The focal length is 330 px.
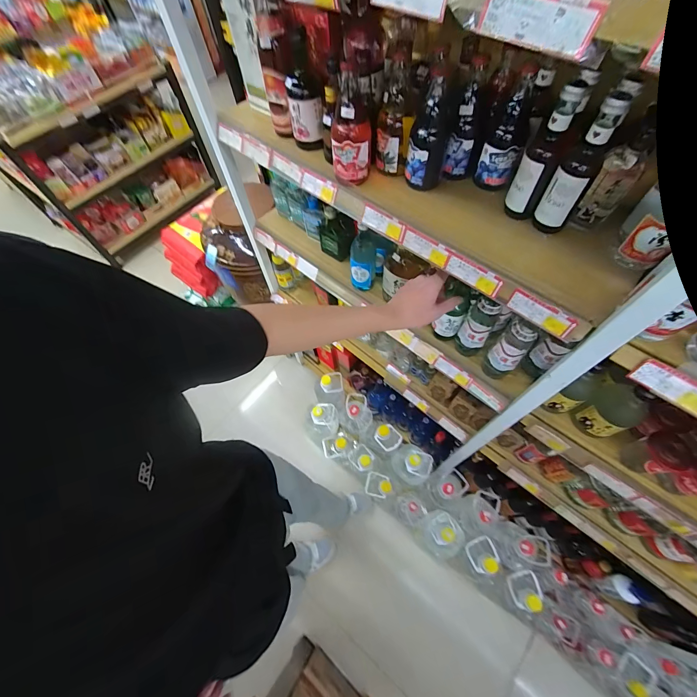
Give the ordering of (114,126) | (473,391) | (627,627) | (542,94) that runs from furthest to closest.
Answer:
(114,126) → (627,627) → (473,391) → (542,94)

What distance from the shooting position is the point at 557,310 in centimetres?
46.3

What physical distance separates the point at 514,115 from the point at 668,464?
25.00 inches

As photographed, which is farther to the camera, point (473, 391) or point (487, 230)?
point (473, 391)

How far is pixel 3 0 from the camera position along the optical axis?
1.633m

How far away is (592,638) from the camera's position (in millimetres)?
1020

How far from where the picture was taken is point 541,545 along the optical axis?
1262mm

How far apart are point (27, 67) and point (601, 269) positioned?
8.218ft

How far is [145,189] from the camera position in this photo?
2179mm

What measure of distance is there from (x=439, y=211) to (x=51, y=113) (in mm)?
2053

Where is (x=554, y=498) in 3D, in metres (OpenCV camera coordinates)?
(0.556, 0.406, 0.881)

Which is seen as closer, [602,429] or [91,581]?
[91,581]

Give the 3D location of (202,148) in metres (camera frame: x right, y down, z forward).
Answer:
(-0.993, -1.363, 2.219)

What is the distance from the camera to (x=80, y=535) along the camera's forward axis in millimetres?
360

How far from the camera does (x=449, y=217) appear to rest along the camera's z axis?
1.892 feet

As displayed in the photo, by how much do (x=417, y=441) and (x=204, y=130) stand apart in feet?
7.818

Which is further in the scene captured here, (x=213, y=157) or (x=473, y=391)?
(x=213, y=157)

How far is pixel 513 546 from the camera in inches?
45.91

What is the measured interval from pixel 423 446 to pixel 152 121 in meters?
2.409

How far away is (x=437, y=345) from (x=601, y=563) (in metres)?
1.044

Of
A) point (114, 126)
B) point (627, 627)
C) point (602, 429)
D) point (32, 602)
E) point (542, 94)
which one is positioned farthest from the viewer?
point (114, 126)

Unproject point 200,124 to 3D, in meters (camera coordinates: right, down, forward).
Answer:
(-0.990, -1.502, 2.182)

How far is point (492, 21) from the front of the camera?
283 millimetres
